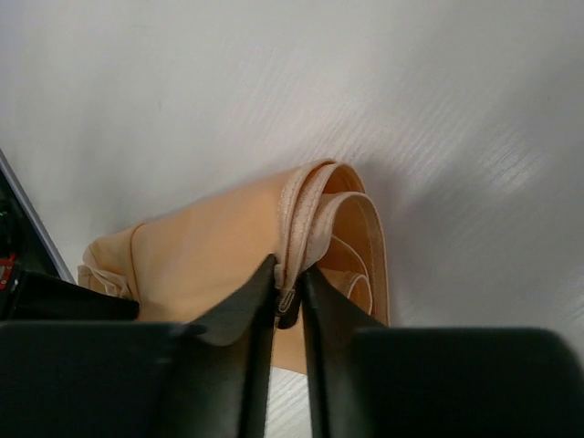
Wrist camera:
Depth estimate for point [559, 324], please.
Approximately 126 millimetres
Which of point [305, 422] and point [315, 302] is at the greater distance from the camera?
Point [305, 422]
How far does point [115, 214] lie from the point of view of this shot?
Approximately 291 millimetres
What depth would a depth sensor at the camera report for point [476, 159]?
Approximately 134 millimetres
